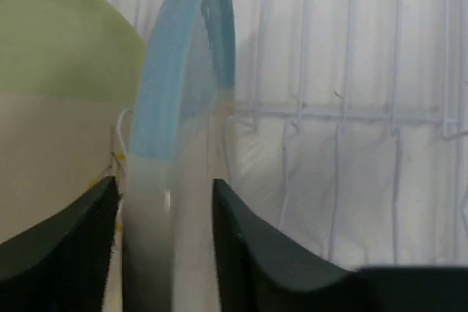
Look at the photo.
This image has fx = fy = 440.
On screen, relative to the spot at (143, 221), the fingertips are higher.
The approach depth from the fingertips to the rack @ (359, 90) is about 14.1 cm.
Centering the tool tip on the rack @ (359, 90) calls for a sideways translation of 13.1 cm right.
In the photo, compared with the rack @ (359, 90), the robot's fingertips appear lower.
